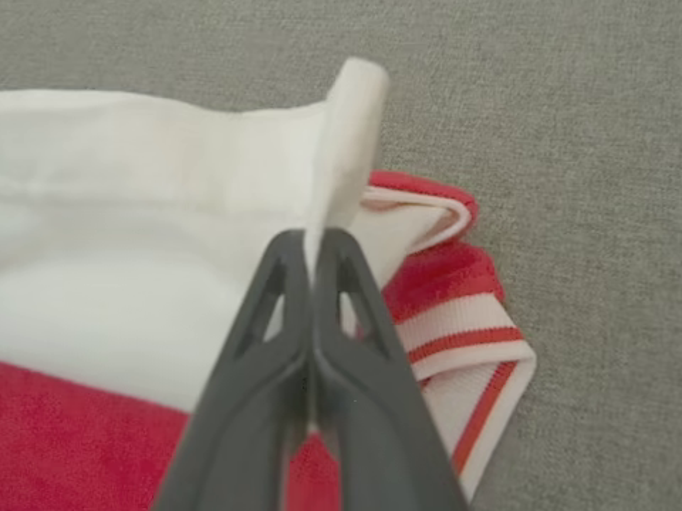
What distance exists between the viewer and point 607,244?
177mm

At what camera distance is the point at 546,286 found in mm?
175

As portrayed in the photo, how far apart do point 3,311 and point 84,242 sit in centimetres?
2.5

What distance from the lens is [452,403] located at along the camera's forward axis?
161mm

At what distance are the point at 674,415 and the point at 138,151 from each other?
0.406 feet

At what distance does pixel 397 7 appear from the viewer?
0.24 meters

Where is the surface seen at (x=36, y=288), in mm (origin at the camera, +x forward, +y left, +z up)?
(130, 57, -6)

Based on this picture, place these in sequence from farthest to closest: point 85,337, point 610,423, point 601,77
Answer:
point 601,77
point 610,423
point 85,337

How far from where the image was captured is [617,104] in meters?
0.20

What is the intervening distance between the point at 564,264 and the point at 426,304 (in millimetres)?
37

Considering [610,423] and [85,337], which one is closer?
[85,337]

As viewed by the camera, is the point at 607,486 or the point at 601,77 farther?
the point at 601,77

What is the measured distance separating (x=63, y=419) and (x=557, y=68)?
0.17 metres

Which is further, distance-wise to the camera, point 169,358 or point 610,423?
point 610,423

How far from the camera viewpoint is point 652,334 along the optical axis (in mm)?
164

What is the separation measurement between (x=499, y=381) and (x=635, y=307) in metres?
0.04

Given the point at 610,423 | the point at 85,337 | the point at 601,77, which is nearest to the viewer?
the point at 85,337

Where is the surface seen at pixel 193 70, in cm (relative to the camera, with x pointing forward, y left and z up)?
(24.9, 5.4, 6.8)

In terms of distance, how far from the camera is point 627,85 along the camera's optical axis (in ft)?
0.66

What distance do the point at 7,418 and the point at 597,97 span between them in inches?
7.40

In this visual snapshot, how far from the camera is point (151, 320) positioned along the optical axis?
0.13 m

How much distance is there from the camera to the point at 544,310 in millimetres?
172

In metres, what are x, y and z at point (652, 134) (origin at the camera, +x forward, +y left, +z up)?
(0.192, -0.086, 0.034)
